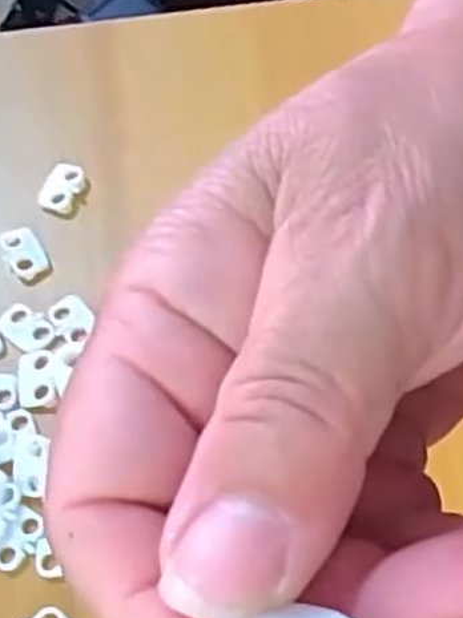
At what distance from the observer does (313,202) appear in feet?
0.396

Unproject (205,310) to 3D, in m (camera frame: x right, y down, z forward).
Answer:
(-0.004, 0.000, 0.125)

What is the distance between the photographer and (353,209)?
118 millimetres

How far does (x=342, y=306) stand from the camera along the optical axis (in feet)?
0.364

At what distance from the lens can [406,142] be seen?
123mm

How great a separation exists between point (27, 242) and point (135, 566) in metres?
0.196

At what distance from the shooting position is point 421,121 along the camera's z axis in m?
0.127

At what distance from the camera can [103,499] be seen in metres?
0.116

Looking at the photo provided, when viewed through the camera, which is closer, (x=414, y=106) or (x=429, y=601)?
(x=429, y=601)

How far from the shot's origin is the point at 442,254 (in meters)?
0.115

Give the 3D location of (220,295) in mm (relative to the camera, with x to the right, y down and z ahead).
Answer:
(-2, -2, 125)

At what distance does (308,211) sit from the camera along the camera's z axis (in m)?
0.120

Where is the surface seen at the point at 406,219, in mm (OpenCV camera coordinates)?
(24, -12, 115)

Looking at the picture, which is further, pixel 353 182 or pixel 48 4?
pixel 48 4

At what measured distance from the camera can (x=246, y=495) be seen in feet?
0.348

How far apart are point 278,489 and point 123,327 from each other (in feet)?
0.115

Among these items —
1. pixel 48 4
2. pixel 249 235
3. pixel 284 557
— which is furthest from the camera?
pixel 48 4

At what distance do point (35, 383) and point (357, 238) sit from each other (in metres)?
0.172

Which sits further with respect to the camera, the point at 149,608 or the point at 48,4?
the point at 48,4

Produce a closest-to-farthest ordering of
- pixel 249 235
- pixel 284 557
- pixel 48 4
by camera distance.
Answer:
pixel 284 557 < pixel 249 235 < pixel 48 4

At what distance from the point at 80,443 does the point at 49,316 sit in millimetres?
164

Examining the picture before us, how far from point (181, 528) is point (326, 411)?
0.080 feet

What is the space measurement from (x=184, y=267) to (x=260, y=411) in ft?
0.091
